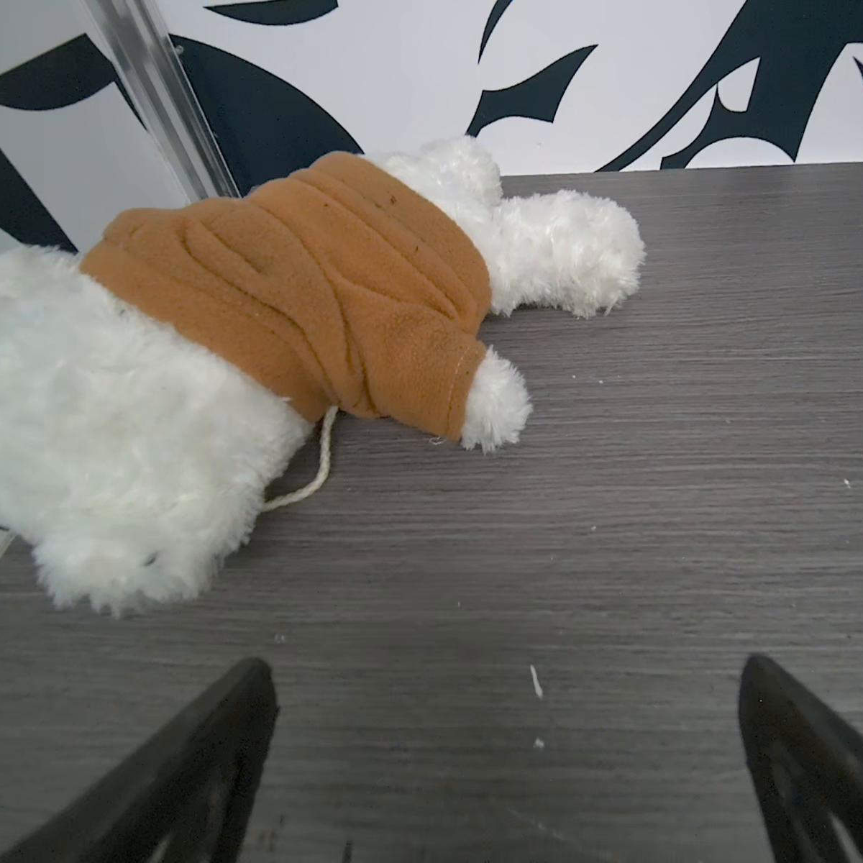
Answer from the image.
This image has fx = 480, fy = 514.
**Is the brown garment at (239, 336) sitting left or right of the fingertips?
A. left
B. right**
A.

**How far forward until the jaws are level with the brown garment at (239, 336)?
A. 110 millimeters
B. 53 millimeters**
A.

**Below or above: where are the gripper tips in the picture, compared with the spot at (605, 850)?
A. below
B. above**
B.

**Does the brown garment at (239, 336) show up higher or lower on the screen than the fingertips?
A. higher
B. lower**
A.

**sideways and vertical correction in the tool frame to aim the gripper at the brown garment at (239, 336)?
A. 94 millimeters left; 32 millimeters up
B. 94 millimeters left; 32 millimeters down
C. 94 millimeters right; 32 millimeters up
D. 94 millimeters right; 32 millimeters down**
A.

